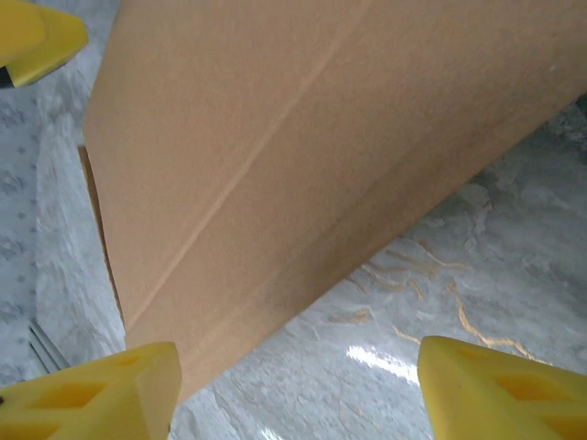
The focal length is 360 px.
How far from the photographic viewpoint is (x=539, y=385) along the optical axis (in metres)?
0.069

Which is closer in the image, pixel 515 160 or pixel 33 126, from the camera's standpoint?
pixel 515 160

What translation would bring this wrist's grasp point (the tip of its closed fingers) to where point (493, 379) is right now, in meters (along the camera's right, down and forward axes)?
(0.038, -0.004, -0.024)

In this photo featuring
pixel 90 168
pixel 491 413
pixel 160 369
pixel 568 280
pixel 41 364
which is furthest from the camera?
pixel 41 364

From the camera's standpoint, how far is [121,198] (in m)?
0.218

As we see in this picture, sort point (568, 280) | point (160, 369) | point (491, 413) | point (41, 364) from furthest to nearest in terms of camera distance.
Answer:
point (41, 364) → point (568, 280) → point (160, 369) → point (491, 413)

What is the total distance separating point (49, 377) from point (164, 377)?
2.3cm

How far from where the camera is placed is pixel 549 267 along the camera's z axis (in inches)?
4.26

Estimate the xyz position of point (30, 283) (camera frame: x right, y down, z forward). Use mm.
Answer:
(-489, 117, 656)

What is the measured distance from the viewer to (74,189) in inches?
17.57

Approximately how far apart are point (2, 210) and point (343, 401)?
706mm

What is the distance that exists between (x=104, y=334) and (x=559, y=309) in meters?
0.404

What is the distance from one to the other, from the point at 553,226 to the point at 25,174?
77.5 centimetres

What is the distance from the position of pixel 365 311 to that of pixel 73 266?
434mm

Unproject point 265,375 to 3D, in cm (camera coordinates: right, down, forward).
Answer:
(-1.6, 8.7, 20.0)

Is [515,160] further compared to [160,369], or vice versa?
[515,160]

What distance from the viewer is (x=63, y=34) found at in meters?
0.235

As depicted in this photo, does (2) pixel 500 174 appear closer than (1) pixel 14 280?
Yes

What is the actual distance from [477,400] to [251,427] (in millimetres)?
179

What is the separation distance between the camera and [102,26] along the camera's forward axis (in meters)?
0.372

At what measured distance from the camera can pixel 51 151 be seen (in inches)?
20.58

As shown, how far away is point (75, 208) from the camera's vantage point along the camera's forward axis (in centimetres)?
44.4

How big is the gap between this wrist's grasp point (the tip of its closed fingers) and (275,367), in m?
0.111

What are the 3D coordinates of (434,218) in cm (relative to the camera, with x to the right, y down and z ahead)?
(5.2, -0.1, 13.3)

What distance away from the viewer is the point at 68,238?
469 millimetres

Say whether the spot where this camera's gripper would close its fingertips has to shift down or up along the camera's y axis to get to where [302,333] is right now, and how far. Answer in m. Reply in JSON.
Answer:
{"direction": "down", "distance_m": 0.021}

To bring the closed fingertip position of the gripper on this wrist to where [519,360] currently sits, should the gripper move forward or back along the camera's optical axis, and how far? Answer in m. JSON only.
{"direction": "back", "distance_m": 0.019}
